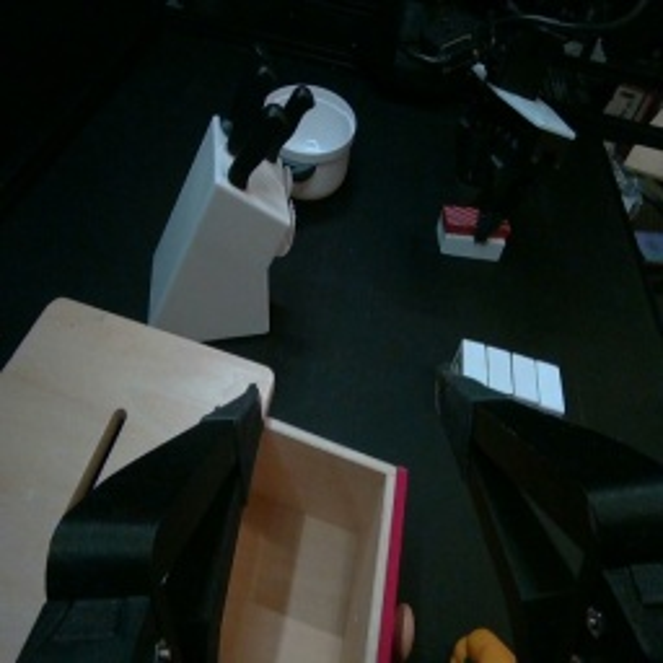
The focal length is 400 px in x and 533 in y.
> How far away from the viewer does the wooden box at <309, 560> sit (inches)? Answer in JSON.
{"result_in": 10.8}
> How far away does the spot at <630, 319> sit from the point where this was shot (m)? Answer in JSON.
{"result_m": 0.442}
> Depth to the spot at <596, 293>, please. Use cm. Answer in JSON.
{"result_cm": 45.5}
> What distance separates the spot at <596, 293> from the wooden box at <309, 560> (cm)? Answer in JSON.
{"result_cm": 39.8}
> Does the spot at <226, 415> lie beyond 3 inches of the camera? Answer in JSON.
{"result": true}
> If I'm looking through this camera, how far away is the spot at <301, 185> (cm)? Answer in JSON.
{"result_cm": 44.9}
